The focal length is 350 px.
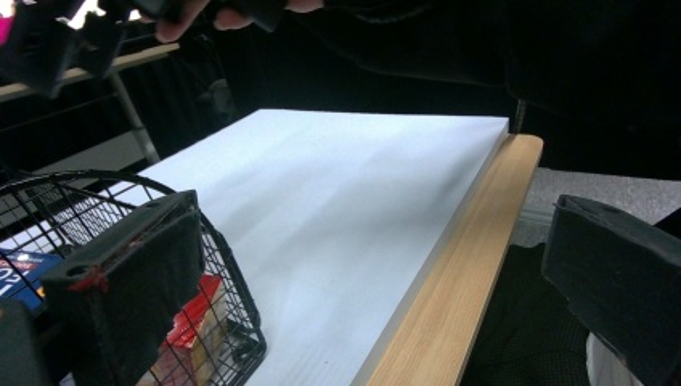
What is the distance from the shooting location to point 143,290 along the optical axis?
0.216ft

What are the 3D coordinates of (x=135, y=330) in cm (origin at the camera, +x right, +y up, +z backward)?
(-3.8, -2.5, -6.4)

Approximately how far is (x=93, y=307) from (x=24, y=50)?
176 millimetres

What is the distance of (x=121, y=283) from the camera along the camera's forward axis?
0.197 feet

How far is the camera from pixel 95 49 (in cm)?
24.2

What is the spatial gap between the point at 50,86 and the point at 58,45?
0.020 meters

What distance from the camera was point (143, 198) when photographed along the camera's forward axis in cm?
47.9

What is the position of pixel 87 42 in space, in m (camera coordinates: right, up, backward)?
(-0.175, 0.104, -0.238)

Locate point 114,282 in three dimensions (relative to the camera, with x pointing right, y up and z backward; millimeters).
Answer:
(-38, -15, -58)

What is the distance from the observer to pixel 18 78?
0.546ft

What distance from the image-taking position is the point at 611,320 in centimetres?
7.2

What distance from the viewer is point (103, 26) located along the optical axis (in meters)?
0.229

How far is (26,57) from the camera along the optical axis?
16.4 cm

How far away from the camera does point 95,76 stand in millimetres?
252
